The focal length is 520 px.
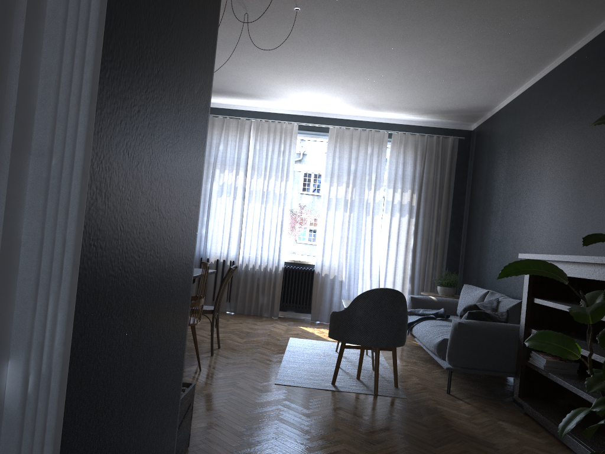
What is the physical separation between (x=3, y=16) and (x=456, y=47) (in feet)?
15.2

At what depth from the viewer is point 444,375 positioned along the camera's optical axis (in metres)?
4.85

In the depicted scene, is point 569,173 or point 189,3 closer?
point 189,3

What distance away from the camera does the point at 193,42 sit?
173 cm

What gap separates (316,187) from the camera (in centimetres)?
783

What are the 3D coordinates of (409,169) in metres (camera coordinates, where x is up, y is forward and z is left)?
(0.93, 7.40, -1.51)

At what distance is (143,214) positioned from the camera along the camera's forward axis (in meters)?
1.42

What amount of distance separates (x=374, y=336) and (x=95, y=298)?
303 cm

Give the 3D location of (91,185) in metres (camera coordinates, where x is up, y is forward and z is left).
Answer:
(0.10, 1.08, 0.44)

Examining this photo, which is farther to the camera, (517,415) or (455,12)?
(455,12)

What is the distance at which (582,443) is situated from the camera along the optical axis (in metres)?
3.03

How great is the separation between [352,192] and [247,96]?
195 cm

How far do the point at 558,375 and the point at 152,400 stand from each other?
114 inches

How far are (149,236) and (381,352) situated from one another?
452 cm

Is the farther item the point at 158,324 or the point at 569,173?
the point at 569,173

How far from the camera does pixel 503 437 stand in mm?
3273

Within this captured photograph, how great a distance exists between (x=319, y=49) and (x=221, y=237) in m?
3.28

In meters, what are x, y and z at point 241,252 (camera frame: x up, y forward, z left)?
(-0.24, 7.45, 0.86)

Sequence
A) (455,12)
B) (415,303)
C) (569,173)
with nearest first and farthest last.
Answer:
(455,12) → (569,173) → (415,303)

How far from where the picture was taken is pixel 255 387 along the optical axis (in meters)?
3.83

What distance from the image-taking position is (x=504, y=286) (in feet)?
18.6

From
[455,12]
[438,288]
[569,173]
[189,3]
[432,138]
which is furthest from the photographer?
[432,138]

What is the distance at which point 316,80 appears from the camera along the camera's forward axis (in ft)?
20.2
